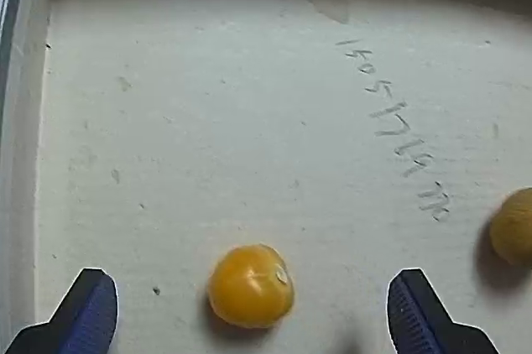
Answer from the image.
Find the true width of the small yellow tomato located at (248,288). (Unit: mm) It measures about 21 millimetres.
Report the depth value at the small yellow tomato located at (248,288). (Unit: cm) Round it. 12 centimetres or so.
